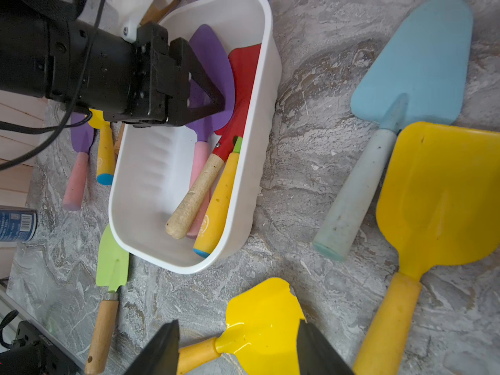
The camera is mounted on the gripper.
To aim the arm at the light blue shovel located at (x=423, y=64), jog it 142 millimetres to the right and 98 millimetres up.
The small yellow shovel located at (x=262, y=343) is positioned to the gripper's right.
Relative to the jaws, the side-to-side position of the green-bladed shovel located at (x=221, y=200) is 20 millimetres to the left.
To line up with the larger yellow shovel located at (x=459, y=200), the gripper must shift right.
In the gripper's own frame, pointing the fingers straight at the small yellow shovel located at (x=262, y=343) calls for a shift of 20 millimetres to the right and 116 millimetres down.
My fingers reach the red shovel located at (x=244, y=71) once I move 3 millimetres to the right, 96 millimetres up and 221 millimetres forward.
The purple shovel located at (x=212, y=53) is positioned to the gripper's left.
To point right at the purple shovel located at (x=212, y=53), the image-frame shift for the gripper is up.
